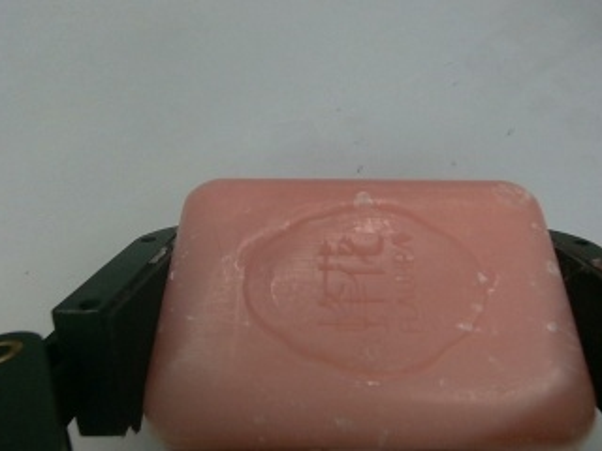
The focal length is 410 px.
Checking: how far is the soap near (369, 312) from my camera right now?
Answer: Around 6.8 centimeters.
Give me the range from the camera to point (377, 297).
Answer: It's about 6.9 centimeters away.
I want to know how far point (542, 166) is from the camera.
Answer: I'd estimate 12.6 centimeters.
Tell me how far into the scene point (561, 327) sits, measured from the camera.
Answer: 6.7 centimeters.
